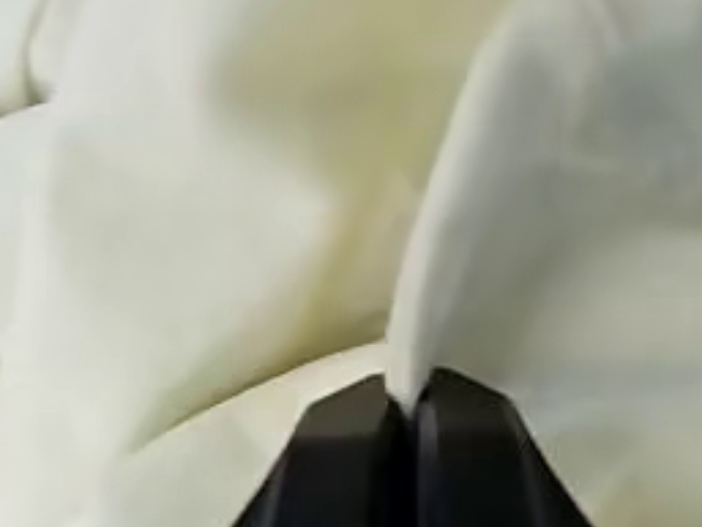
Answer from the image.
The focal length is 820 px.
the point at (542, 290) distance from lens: 92 mm.
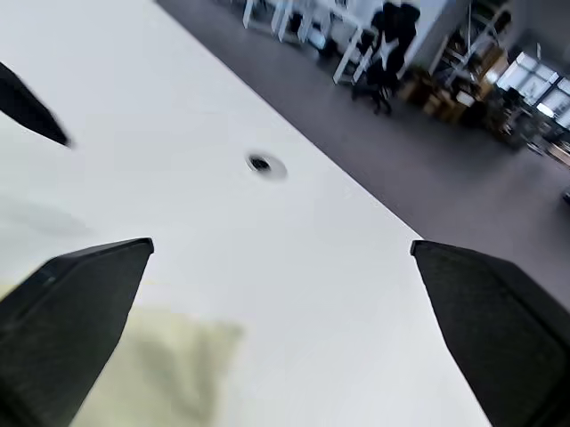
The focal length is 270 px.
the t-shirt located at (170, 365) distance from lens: 167 mm.
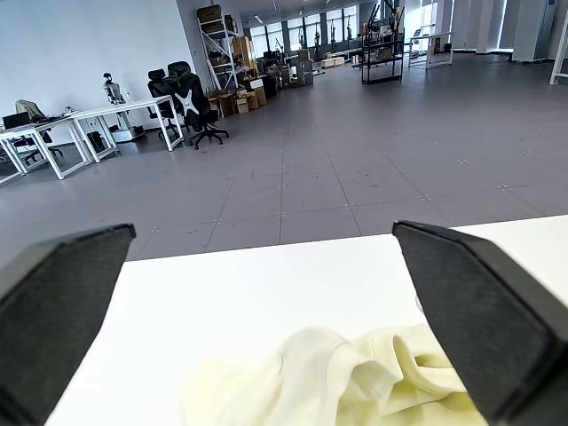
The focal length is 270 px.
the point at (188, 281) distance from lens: 413 mm.
